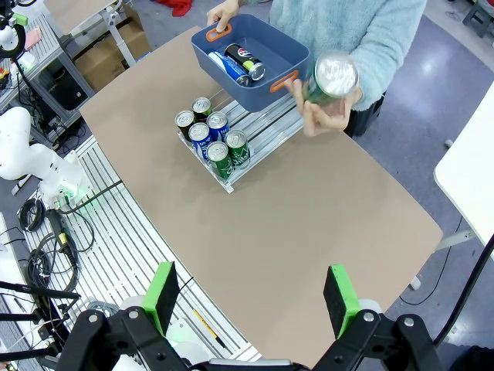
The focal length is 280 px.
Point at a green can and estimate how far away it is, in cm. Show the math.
Position in the image: (235, 139)
Endpoints: (229, 151), (247, 145)
Span in pixels = √((247 − 229)² + (151 − 145)²) = 19 px
Actual span ≈ 4.5 cm
Distance = focal length × actual span ÷ span in pixels = 280 × 4.5 ÷ 19 = 66.3 cm
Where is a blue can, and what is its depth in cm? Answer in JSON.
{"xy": [199, 135], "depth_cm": 65.8}
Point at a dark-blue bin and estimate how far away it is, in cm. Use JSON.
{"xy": [283, 56], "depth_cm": 69.9}
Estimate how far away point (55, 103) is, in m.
1.607
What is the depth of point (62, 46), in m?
1.388
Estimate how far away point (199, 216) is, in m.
0.738
